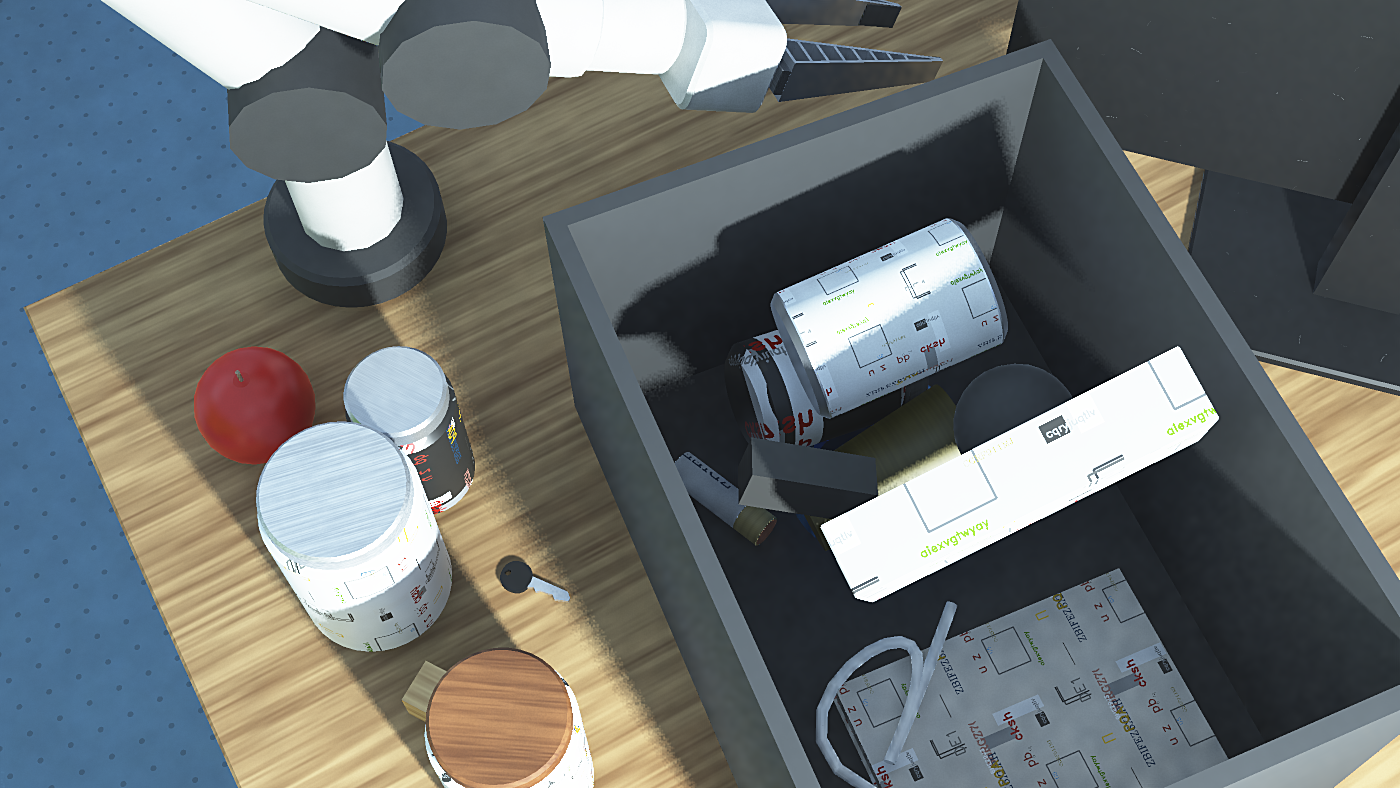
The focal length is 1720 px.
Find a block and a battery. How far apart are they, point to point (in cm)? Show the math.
Block: at (804, 479), depth ≈ 87.6 cm
Battery: at (723, 499), depth ≈ 104.2 cm
Gap in the image plane ≈ 4.4 cm
Depth gap = 104.2 - 87.6 = 16.6 cm
Total distance = sqrt(gap in the image plane^2 + depth gap^2) = sqrt(4.4^2 + 16.6^2) = 17.2 cm
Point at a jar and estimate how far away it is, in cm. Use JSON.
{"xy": [415, 418], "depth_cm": 96.8}
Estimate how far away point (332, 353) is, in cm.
111.8
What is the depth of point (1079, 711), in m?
0.98
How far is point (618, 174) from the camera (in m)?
1.18
